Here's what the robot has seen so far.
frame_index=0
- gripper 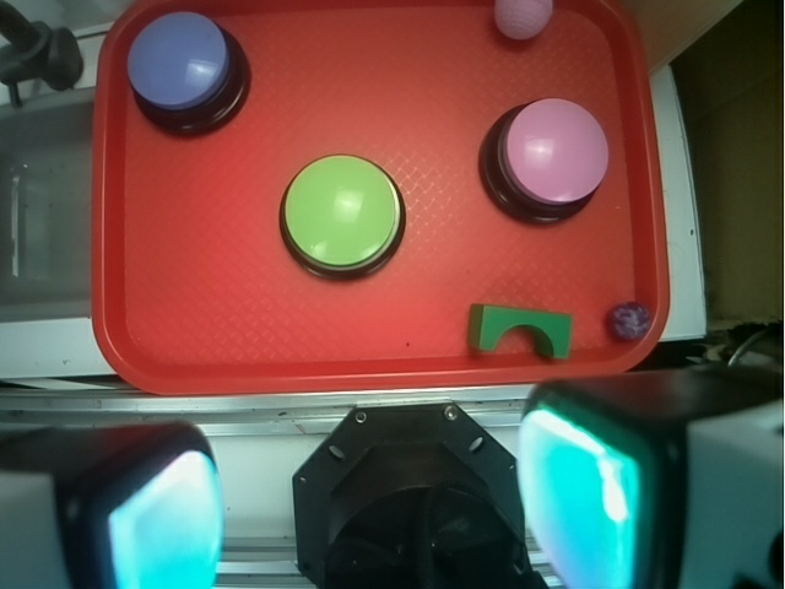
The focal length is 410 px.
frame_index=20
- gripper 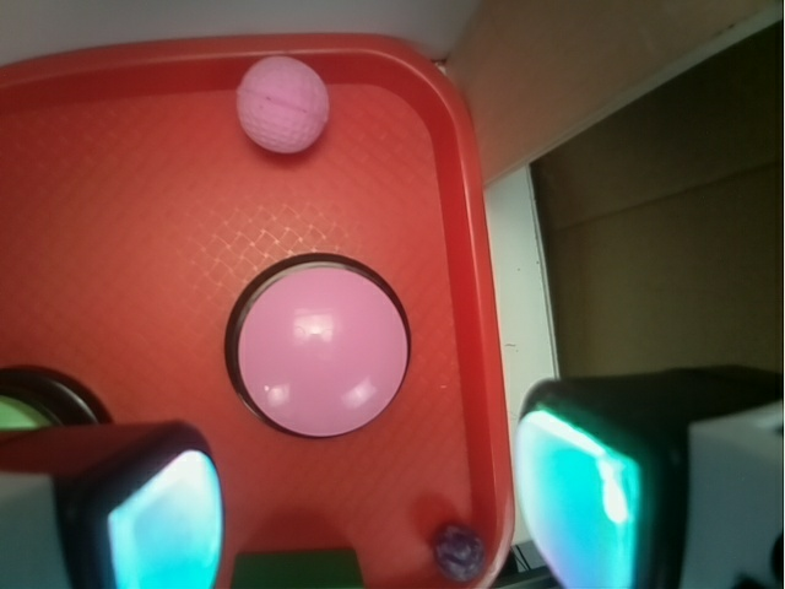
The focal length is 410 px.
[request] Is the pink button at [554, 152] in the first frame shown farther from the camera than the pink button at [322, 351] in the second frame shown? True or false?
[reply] True
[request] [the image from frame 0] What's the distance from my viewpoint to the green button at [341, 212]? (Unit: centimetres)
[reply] 26.1
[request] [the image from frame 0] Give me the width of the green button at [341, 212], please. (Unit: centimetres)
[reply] 8.3
